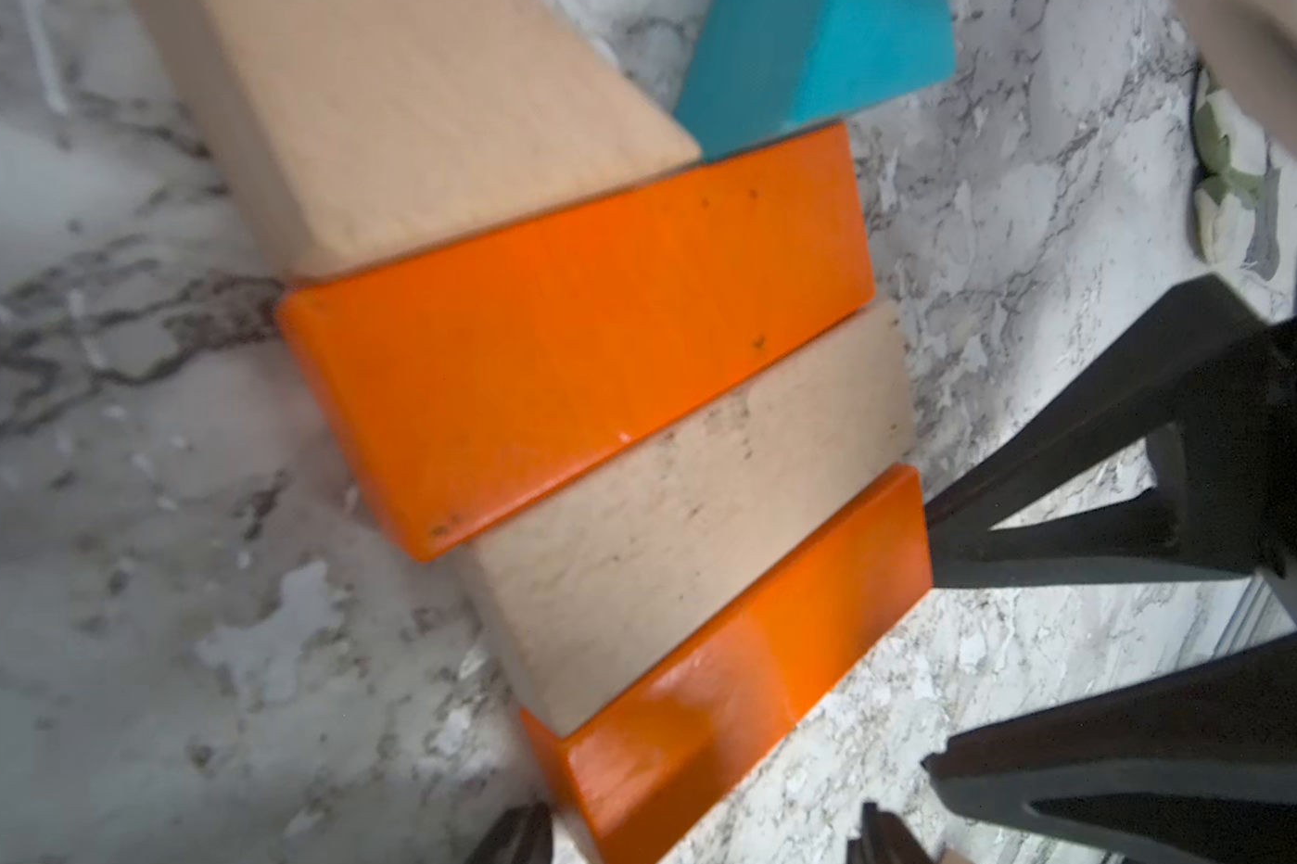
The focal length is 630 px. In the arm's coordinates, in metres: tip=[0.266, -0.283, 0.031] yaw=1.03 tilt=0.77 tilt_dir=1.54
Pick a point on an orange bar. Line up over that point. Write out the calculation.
Orange bar: at (494, 360)
Where the gripper would land: (682, 827)
Error right in the picture ≈ -0.029 m
Error up in the picture ≈ 0.066 m
Picture right, in the arm's axes = (cos(yaw), sin(yaw)) = (cos(1.03), sin(1.03)) = (0.515, 0.857)
Picture up, in the arm's axes = (-sin(yaw), cos(yaw)) = (-0.857, 0.515)
Move = error right × picture right + error up × picture up = -0.029 × (0.515, 0.857) + 0.066 × (-0.857, 0.515) = (-0.071, 0.009) m
Target = tip + move = (0.266, -0.283) + (-0.071, 0.009) = (0.195, -0.274) m
Length of the move = √((-0.071)² + 0.009²) = 0.072 m
Already lined up (within 0.02 m)? 0.072 ≥ 0.02, so no
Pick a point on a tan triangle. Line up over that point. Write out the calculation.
Tan triangle: at (408, 112)
Where the gripper would land: (682, 827)
Error right in the picture ≈ -0.038 m
Error up in the picture ≈ 0.085 m
Picture right, in the arm's axes = (cos(yaw), sin(yaw)) = (cos(1.03), sin(1.03)) = (0.515, 0.857)
Picture up, in the arm's axes = (-sin(yaw), cos(yaw)) = (-0.857, 0.515)
Move = error right × picture right + error up × picture up = -0.038 × (0.515, 0.857) + 0.085 × (-0.857, 0.515) = (-0.092, 0.011) m
Target = tip + move = (0.266, -0.283) + (-0.092, 0.011) = (0.174, -0.272) m
Length of the move = √((-0.092)² + 0.011²) = 0.093 m
Already lined up (within 0.02 m)? 0.093 ≥ 0.02, so no
